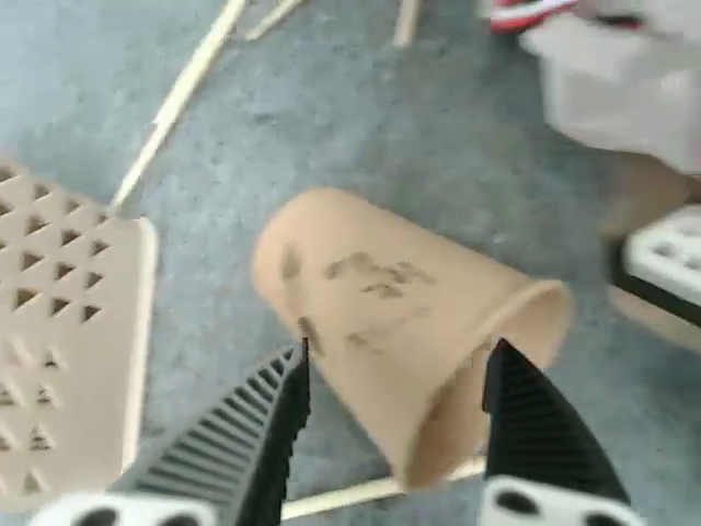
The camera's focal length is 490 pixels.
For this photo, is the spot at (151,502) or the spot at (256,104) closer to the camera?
The spot at (151,502) is nearer.
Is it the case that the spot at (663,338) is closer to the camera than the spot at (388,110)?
Yes
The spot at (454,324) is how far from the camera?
I'd estimate 0.118 metres.
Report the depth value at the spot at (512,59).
Its depth is about 0.196 metres.
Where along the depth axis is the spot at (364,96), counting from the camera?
It's roughly 0.218 metres from the lens.
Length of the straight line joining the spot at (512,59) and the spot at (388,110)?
approx 0.052 metres
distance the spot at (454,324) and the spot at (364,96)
About 0.134 metres apart.
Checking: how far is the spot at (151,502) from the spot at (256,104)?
The distance is about 0.204 metres.
